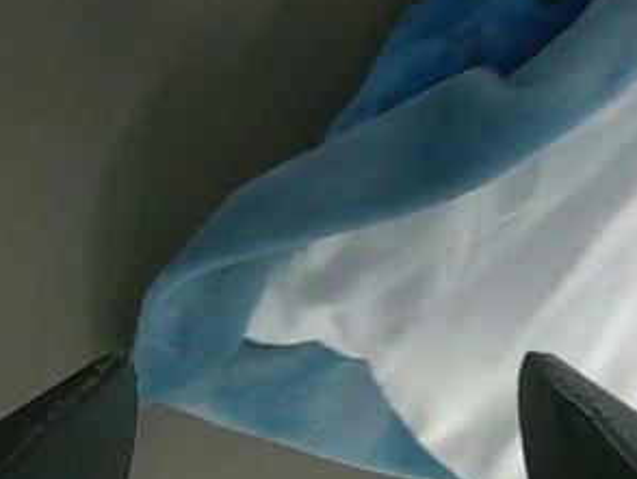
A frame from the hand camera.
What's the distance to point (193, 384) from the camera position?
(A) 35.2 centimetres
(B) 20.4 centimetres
B
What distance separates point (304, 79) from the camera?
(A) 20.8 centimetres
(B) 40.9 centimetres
A
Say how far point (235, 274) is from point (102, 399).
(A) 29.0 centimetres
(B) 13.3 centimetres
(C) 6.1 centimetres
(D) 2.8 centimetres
C
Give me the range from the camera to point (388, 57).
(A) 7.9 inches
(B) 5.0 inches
A
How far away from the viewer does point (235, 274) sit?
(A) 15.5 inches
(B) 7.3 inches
B
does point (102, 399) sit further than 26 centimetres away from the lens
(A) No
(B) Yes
A
